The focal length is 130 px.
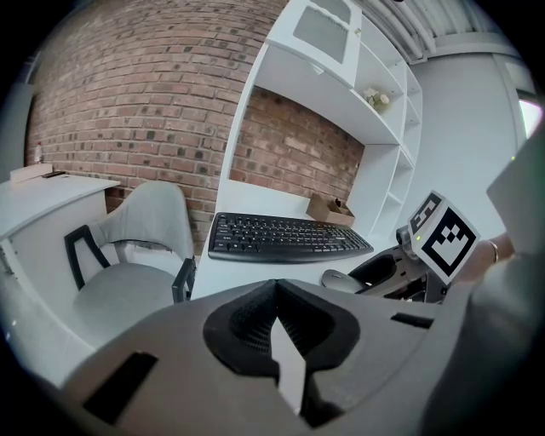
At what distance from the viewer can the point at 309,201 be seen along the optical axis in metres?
0.66

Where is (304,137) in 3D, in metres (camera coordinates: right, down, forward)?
(0.159, -0.414, 0.605)

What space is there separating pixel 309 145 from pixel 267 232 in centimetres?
58.8

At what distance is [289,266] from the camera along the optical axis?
0.22 meters

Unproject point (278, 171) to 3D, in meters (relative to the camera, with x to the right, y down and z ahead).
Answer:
(0.020, -0.230, 0.639)

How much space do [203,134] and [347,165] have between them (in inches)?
32.97

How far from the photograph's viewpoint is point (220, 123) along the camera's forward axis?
18.74 inches

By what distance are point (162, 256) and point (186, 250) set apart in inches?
16.98

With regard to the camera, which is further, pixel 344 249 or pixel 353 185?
pixel 353 185

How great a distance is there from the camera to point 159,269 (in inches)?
17.27

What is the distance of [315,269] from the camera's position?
22.9 cm

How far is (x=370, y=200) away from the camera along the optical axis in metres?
0.59

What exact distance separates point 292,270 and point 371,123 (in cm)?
66.3

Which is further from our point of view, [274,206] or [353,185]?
[353,185]

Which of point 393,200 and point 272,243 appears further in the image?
point 393,200

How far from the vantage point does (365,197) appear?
623 millimetres

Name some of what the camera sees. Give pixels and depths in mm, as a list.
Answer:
- mouse [341, 278]: 189 mm

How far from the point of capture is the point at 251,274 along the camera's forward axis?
7.09 inches
